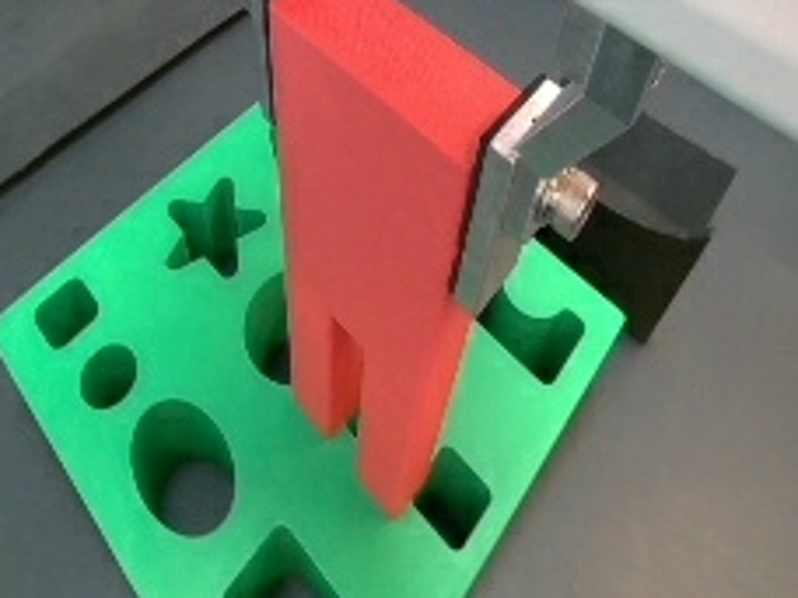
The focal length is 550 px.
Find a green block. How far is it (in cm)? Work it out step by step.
Position in the image: (152, 351)
Edge pixels: (36, 285), (488, 551)
Size in the image = sqrt((488 - 36)**2 + (551 - 285)**2) = 524 px
Physical size ~ 23.9 cm
Distance = focal length * physical size / size in the image = 550 * 23.9 / 524 = 25.1 cm
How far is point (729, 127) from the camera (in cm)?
41.3
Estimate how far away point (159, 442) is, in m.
0.265
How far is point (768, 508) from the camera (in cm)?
27.8
